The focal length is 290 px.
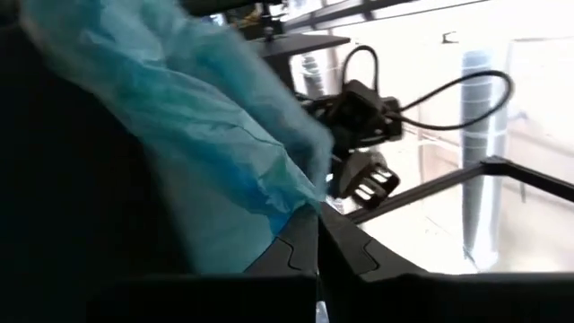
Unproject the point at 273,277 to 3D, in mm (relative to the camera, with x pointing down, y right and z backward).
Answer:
(14, -2, -35)

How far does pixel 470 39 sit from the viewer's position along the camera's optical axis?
1.801m

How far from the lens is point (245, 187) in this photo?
112 millimetres

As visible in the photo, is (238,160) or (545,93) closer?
(238,160)

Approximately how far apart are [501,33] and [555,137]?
0.667 meters

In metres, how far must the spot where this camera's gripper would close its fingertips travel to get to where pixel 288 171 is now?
0.019

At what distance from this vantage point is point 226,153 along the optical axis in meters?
0.111

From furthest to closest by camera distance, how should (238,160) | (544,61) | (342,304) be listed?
(544,61)
(238,160)
(342,304)

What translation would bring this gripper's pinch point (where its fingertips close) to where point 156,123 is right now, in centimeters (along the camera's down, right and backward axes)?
(-3.6, -6.3, -0.6)

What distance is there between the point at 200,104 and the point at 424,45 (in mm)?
2332

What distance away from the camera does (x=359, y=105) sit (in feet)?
1.042

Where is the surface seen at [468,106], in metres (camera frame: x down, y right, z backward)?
(-0.370, 1.140, -1.831)

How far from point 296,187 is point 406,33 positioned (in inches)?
94.55

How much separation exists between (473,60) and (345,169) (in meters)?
1.995

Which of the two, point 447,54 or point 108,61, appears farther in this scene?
point 447,54

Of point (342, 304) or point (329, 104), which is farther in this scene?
point (329, 104)

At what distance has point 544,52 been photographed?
1535 mm

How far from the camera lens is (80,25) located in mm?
121

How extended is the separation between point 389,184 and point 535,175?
0.691m

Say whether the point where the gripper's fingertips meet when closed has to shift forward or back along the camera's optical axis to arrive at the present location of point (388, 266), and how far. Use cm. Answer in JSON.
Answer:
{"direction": "back", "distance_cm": 5.0}

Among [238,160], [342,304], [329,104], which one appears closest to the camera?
[342,304]

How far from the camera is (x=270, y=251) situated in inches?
2.63

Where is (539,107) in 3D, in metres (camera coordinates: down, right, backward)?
(-0.327, 1.431, -1.642)

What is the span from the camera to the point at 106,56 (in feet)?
0.390

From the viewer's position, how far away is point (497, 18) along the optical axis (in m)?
1.650

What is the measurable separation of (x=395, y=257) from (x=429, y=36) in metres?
2.344

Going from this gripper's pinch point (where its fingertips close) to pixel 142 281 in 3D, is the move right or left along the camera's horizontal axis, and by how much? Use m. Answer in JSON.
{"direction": "left", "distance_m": 0.028}
